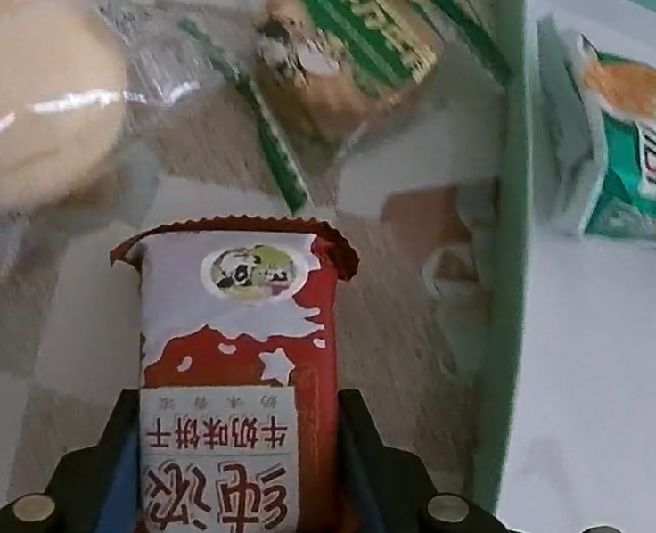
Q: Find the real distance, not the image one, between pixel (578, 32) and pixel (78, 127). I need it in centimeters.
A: ~13.8 centimeters
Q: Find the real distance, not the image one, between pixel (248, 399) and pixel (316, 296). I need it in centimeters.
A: ~2.4 centimeters
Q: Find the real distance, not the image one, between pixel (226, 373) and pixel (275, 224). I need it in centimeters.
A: ~3.2 centimeters
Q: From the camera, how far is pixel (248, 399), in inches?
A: ~3.9 inches
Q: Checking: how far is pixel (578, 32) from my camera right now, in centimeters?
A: ~13.9 centimeters
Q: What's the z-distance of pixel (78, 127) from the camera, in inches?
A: ~4.3 inches
